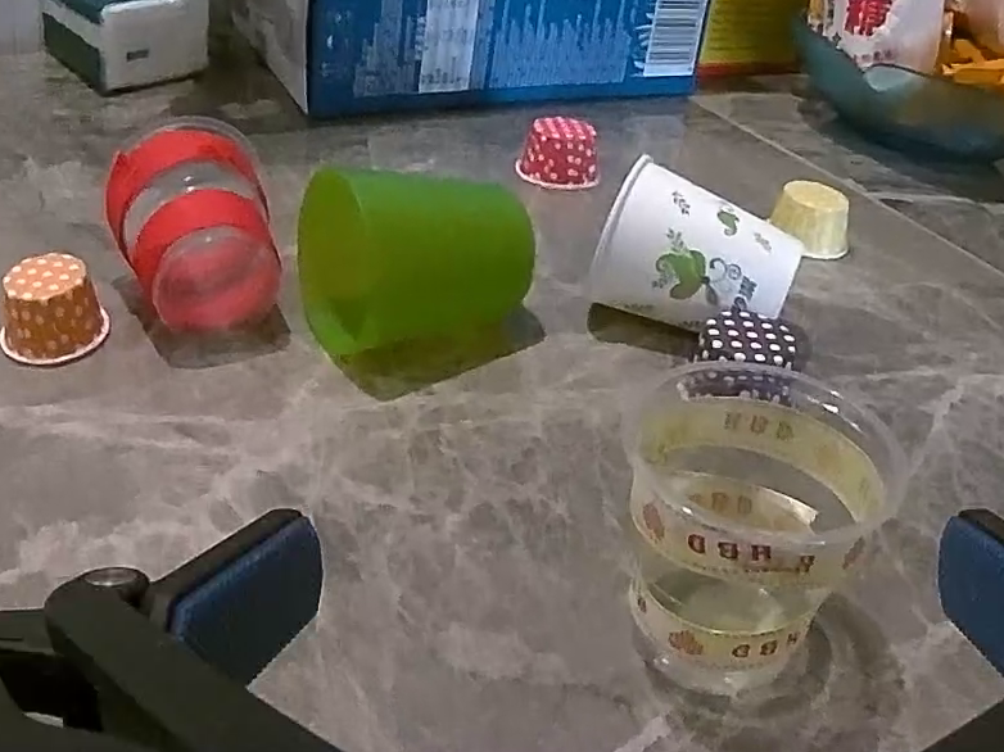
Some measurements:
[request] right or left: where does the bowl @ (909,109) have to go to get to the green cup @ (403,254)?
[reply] left
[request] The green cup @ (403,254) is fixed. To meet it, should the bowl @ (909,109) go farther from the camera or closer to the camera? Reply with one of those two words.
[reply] closer
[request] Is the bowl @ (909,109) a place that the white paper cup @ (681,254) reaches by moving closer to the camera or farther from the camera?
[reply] farther
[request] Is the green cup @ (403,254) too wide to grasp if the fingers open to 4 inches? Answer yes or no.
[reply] no
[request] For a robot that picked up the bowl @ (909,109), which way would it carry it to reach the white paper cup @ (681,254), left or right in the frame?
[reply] left
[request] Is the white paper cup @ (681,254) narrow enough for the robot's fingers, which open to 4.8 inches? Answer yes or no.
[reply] yes
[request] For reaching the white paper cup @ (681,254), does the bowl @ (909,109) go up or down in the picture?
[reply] down
